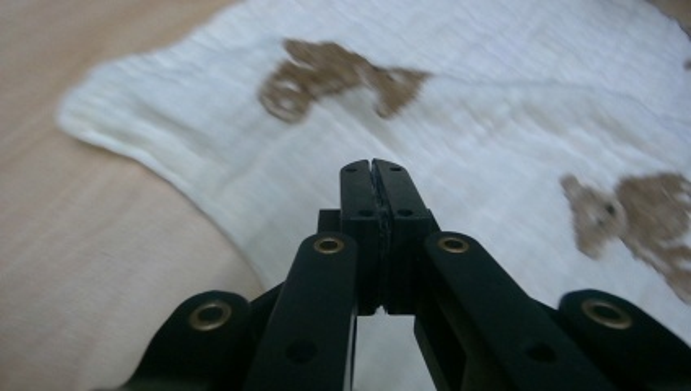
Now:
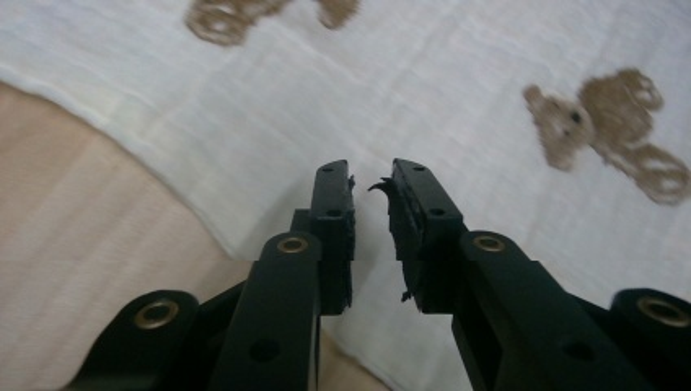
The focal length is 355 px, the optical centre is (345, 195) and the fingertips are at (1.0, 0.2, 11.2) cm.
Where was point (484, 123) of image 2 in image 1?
[519, 205]
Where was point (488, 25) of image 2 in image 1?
[534, 123]
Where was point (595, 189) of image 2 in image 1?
[621, 281]
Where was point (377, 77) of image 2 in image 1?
[421, 162]
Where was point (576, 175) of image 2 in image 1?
[603, 264]
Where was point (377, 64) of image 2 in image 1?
[422, 151]
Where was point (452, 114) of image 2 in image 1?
[488, 197]
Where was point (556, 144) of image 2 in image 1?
[588, 231]
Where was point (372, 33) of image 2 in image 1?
[420, 125]
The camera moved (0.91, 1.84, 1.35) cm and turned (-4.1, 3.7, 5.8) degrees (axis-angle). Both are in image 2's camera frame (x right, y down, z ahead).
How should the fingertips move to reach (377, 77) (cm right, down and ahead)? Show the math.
In image 1: (421, 162)
Lens distortion: small
Without the rotation = (421, 162) rotated by (4.1, -3.7, -5.8) degrees = (393, 130)
Shift in y = 130 - 77 = 53 px
Pixels from centre = 130 - 195 = -65 px
Depth = (focal length * move down - pixels from centre * move ahead) / shift = (355 * 1.84 - (-65) * 1.35) / 53 = (653.2 - (-87.75)) / 53 = 740.95 / 53 = 14.0 cm
Right of the camera = (x - centre x) * depth / focal length = (377 - 345) * 14.0 / 355 = 1.3 cm
Down from the camera = (y - centre y) * depth / focal length = (77 - 195) * 14.0 / 355 = -4.7 cm
From the fingertips = (right, down, depth) - fingertips = (1.3, -4.7, 14.0) - (1.0, 0.2, 11.2) = (0.3, -4.9, 2.8) cm
Between the fingers? no
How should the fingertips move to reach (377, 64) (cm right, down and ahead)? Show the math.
In image 1: (422, 151)
Lens distortion: small
Without the rotation = (422, 151) rotated by (4.1, -3.7, -5.8) degrees = (393, 119)
Shift in y = 119 - 64 = 55 px
Pixels from centre = 119 - 195 = -76 px
Depth = (focal length * move down - pixels from centre * move ahead) / shift = (355 * 1.84 - (-76) * 1.35) / 55 = (653.2 - (-102.6)) / 55 = 755.8 / 55 = 13.7 cm
Right of the camera = (x - centre x) * depth / focal length = (377 - 345) * 13.7 / 355 = 1.2 cm
Down from the camera = (y - centre y) * depth / focal length = (64 - 195) * 13.7 / 355 = -5.1 cm
From the fingertips = (right, down, depth) - fingertips = (1.2, -5.1, 13.7) - (1.0, 0.2, 11.2) = (0.2, -5.3, 2.5) cm
Between the fingers? no
